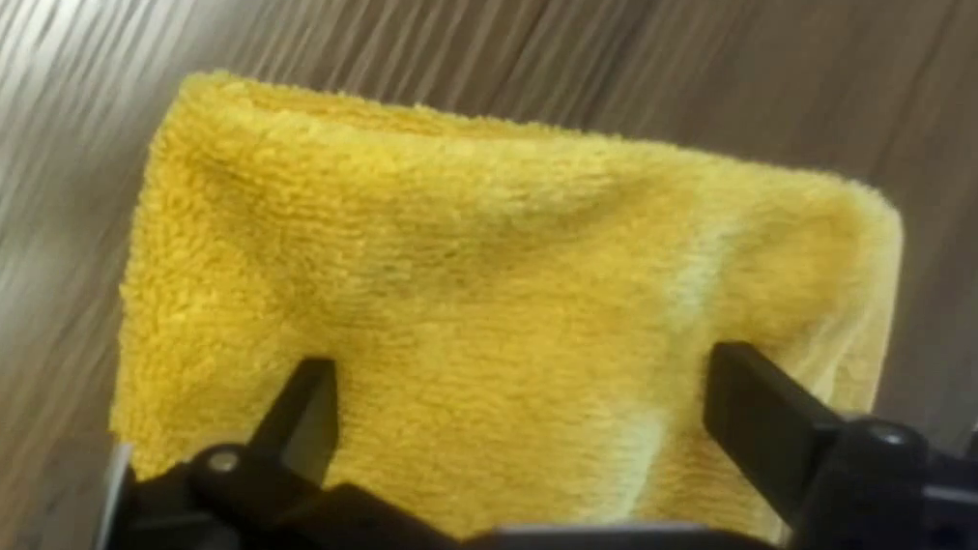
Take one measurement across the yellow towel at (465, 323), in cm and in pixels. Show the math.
Real size ≈ 17.2 cm
Endpoints: (126, 268), (876, 391)
Size in pixels = √((876 - 126)² + (391 - 268)²) = 760 px
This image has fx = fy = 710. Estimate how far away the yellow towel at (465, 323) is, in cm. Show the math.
Distance = focal length × real size / size in pixels = 710 × 17.2 / 760 = 16.1 cm
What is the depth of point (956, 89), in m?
0.184
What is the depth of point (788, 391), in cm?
12.9
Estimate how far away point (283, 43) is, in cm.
15.4
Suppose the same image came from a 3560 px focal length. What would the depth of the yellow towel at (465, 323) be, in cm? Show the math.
Distance = focal length × real size / size in pixels = 3560 × 17.2 / 760 = 80.6 cm
